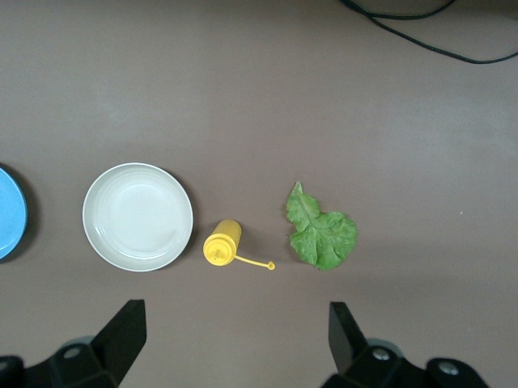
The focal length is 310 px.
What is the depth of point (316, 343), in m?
0.615
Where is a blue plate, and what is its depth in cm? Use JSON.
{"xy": [13, 206], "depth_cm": 57.0}
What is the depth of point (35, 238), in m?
0.590
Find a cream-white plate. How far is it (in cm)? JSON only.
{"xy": [137, 209], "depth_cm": 57.9}
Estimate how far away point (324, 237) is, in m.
0.569
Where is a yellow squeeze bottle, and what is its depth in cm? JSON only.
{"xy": [220, 246], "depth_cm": 43.2}
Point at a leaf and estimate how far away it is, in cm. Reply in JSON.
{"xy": [322, 240], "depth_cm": 57.0}
